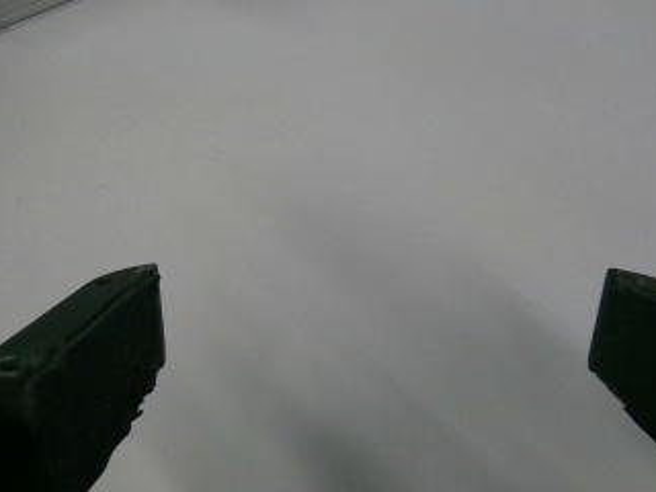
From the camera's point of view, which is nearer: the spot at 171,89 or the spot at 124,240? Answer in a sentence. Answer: The spot at 124,240 is nearer.
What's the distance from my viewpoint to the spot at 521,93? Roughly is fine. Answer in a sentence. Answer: I'd estimate 22 cm.
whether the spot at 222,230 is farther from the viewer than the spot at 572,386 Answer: Yes
